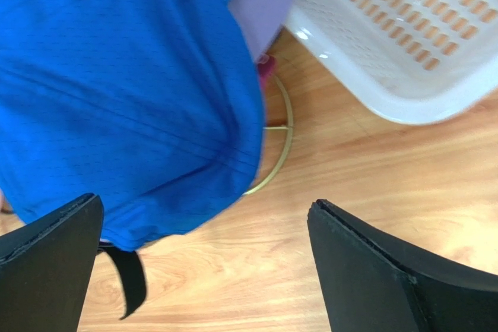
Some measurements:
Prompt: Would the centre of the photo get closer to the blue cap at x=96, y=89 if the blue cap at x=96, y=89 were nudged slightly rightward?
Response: yes

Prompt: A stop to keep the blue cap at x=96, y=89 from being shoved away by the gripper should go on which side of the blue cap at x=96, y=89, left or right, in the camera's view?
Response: left

